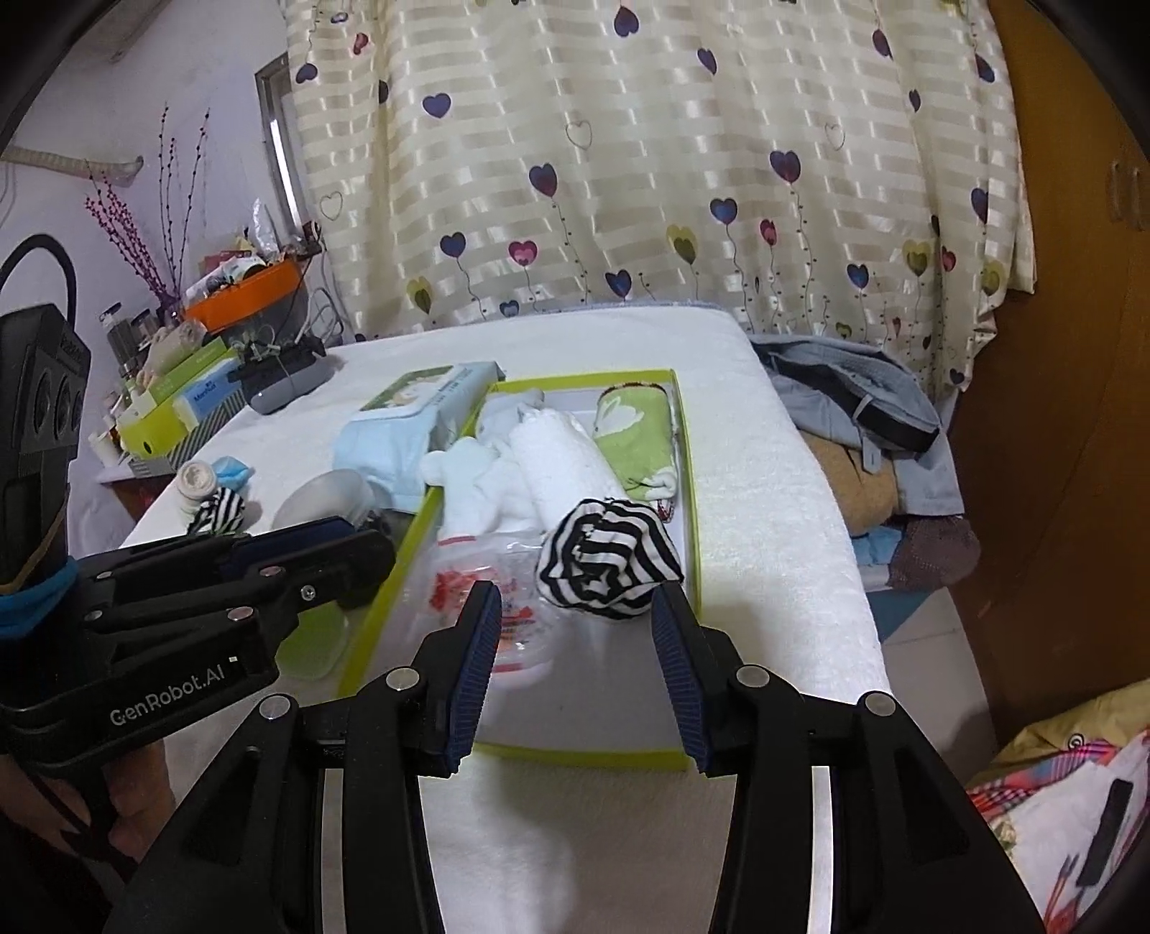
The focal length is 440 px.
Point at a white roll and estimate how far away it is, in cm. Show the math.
Pixel: (557, 468)
Edge pixels: (524, 478), (595, 446)
Span in pixels = √((595 − 524)² + (478 − 446)²) = 78 px
Physical span ≈ 4.3 cm
Depth = focal length × physical span / span in pixels = 440 × 4.3 / 78 = 24.3 cm
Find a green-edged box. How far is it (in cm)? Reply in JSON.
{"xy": [686, 460], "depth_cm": 24.8}
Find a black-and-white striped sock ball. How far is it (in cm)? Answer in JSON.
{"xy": [608, 561], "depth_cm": 18.2}
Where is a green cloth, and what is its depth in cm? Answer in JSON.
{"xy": [633, 435], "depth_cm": 26.7}
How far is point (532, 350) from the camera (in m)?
0.49
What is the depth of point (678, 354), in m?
0.43
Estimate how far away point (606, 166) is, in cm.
57.2
